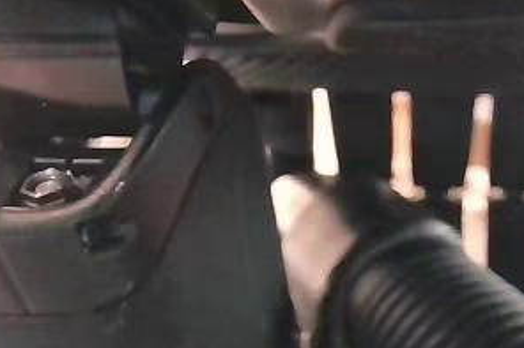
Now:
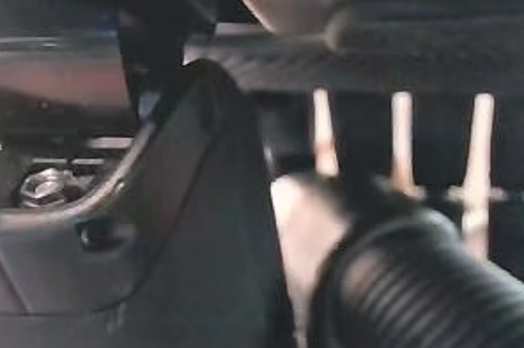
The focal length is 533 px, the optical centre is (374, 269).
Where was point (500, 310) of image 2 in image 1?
on the gripper
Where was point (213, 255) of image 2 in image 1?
on the gripper
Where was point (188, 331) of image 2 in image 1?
on the gripper
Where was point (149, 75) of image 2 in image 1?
on the gripper
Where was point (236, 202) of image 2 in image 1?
on the gripper
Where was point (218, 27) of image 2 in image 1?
on the gripper
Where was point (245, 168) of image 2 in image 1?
on the gripper
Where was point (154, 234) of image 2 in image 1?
on the gripper
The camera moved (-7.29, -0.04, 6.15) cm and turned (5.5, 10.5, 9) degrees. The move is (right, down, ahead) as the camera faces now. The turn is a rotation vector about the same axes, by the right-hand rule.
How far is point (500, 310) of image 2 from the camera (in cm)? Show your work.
Match in image 1: it moves with the camera, so can't triangulate
Estimated depth ≈ 7.8 cm
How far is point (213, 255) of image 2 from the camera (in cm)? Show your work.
Match in image 1: it moves with the camera, so can't triangulate
Estimated depth ≈ 7.0 cm
